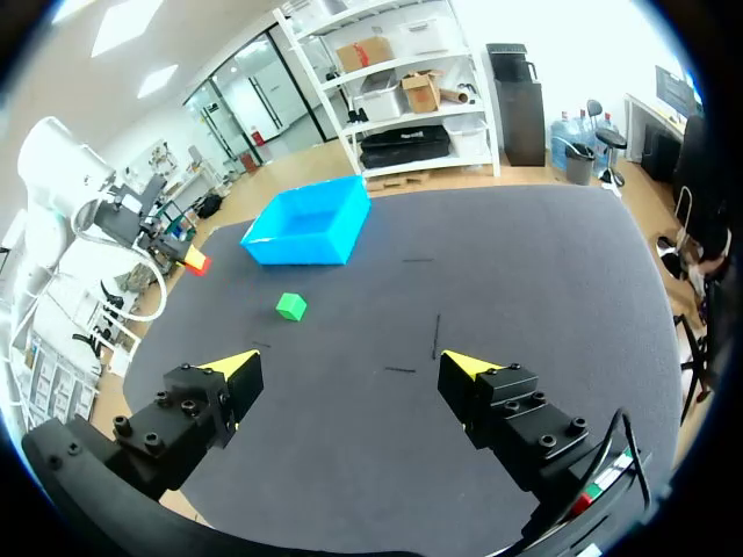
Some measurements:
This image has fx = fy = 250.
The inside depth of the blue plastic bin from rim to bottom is 0.07 m.
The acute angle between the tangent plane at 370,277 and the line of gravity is 90 degrees.
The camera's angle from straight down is 43 degrees.
